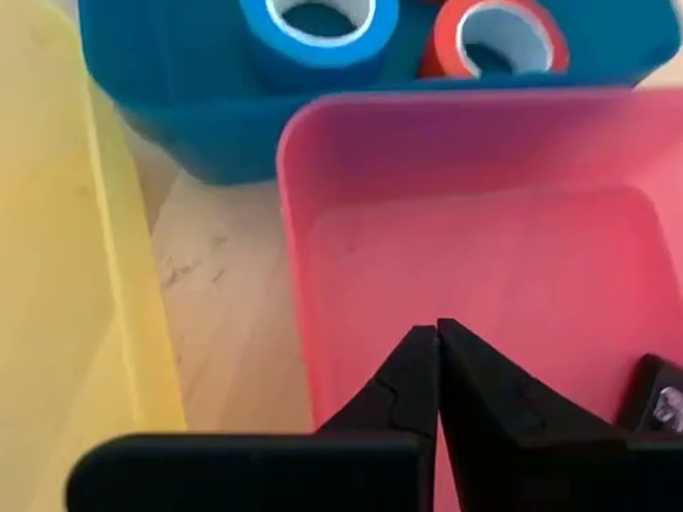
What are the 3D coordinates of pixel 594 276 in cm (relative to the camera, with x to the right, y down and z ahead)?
(11.4, 0.9, 19.7)

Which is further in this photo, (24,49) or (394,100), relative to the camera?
(24,49)

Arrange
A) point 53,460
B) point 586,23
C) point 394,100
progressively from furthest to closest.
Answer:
point 586,23 → point 53,460 → point 394,100

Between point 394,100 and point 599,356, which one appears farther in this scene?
point 599,356

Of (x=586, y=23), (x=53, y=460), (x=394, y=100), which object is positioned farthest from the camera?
(x=586, y=23)

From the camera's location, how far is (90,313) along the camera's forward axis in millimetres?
172

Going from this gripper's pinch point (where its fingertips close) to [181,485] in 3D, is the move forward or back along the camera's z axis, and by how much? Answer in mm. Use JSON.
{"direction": "back", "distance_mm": 70}

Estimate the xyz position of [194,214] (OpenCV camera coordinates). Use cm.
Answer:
(-5.6, -1.6, 18.6)

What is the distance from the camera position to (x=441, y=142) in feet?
0.513

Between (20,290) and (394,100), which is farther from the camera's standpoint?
(20,290)

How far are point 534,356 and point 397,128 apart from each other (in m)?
0.112

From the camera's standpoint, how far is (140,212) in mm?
183

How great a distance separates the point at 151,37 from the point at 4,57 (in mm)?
55

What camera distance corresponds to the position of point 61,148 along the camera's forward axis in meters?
0.186

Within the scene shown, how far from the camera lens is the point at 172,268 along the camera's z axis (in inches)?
7.06

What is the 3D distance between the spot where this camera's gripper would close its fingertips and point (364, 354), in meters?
0.075

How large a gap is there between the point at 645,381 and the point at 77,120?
248 millimetres

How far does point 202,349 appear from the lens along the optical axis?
0.569 feet

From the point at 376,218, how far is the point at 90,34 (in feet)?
0.367

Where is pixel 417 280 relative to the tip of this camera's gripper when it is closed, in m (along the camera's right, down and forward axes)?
(0.010, -0.009, 0.082)

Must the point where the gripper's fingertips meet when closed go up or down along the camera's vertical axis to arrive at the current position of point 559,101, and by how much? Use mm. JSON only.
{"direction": "up", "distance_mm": 70}

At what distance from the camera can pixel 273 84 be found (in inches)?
7.55

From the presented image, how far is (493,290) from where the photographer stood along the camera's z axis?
192mm

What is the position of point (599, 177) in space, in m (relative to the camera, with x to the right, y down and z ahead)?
(0.119, -0.037, 0.202)

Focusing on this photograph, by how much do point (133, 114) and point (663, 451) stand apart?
138mm

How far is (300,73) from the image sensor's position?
0.179m

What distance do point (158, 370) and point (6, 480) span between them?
53 millimetres
